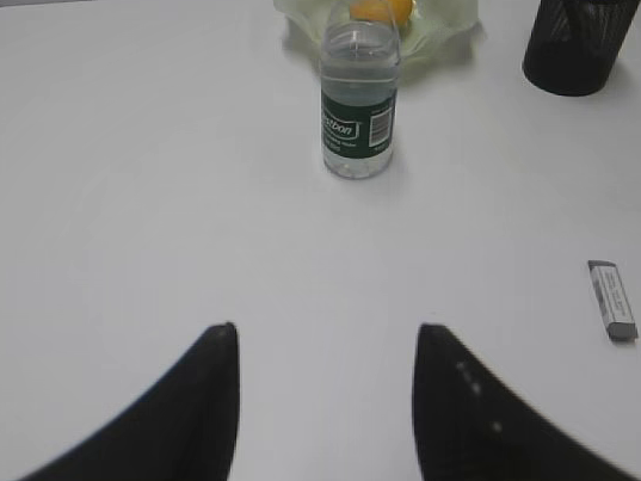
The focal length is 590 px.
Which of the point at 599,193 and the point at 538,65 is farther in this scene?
the point at 538,65

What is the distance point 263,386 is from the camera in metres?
0.369

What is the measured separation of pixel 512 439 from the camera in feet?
0.259

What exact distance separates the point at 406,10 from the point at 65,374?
462mm

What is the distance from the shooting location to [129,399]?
14.36 inches

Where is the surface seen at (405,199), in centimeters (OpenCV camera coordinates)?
(6.7, -3.2, 46.5)

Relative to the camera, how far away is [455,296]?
0.410 m

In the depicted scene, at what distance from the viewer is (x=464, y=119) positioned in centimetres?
52.5

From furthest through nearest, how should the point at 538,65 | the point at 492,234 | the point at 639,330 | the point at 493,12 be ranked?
the point at 493,12 > the point at 538,65 > the point at 492,234 > the point at 639,330

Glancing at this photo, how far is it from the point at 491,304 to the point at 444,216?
0.269ft

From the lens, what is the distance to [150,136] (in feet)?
1.692

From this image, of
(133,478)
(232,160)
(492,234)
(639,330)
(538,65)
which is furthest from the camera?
(538,65)

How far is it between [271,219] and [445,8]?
1.059 feet

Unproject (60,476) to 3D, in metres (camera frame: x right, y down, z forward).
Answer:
(-0.030, 0.027, 0.069)

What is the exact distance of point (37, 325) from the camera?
39.8cm

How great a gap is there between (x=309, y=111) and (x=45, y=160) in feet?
0.764

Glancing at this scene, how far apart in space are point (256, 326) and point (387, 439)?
110mm

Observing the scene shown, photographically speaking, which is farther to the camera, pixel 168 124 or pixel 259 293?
pixel 168 124

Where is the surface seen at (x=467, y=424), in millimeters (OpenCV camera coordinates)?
(21, 26, 85)

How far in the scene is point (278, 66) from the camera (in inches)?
22.82

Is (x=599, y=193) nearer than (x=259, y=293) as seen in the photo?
No

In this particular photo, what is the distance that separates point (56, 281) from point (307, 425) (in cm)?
20.7

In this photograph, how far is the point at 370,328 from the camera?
0.394m
